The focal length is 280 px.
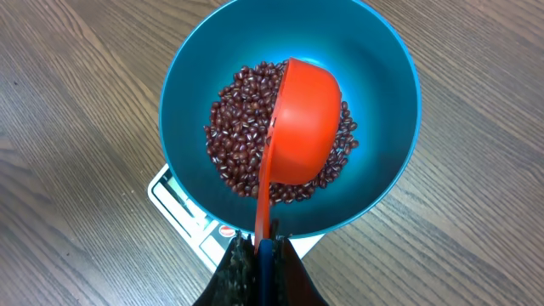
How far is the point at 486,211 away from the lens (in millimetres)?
238

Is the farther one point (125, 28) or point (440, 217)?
point (125, 28)

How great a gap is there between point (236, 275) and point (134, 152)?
0.276m

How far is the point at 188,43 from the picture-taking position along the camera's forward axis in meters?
0.194

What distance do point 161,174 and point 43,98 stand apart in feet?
0.643

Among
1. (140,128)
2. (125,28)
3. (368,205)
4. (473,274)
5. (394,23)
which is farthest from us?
(125,28)

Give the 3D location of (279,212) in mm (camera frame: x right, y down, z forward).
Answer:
(7, 47, 210)

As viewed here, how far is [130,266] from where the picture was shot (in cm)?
28.0

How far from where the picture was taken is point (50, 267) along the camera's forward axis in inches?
11.54

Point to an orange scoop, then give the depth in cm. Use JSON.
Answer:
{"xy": [302, 127], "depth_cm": 12.6}

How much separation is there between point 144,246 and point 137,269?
25 mm

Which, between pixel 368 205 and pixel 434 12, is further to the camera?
pixel 434 12

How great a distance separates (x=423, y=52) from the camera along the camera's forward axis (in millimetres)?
269

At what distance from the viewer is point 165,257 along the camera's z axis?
0.275m

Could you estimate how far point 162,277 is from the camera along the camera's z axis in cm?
27.2

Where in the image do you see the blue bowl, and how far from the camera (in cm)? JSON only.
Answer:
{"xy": [382, 59], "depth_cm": 18.5}

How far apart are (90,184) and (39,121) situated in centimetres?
10.7

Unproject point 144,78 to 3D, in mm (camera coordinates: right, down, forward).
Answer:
(-143, -83, 313)

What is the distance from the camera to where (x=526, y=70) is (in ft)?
0.827
